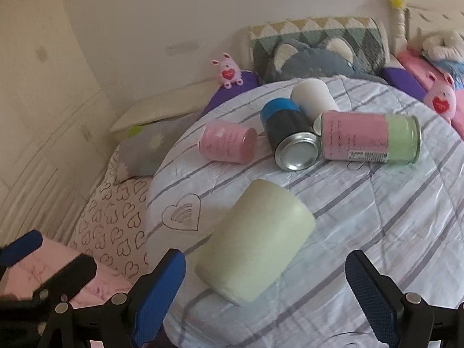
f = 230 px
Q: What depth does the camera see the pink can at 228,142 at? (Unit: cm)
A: 30.8 cm
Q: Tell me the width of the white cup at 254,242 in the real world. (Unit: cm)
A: 7.1 cm
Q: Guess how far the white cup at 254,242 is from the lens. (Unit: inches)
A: 7.0 in
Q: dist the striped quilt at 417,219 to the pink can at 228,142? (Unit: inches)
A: 10.4 in
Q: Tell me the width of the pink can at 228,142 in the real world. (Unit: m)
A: 0.057 m
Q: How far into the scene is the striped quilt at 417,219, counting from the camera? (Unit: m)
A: 0.212 m
